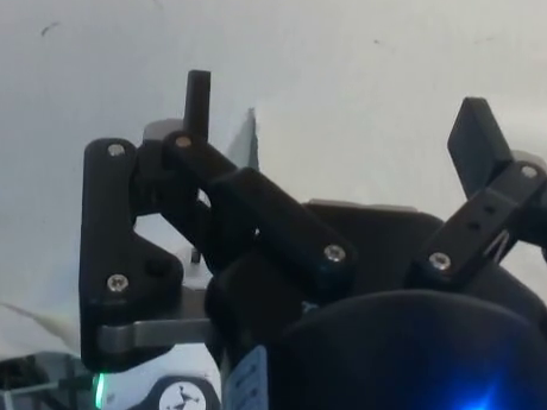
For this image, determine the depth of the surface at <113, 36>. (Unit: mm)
Around 498 mm.
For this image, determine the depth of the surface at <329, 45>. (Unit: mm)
Around 505 mm.
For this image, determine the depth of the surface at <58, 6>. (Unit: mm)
Around 483 mm.
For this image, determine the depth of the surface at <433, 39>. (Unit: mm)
Around 504 mm.
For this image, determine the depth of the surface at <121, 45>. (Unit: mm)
Around 503 mm.
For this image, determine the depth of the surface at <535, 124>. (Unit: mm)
Around 550 mm.
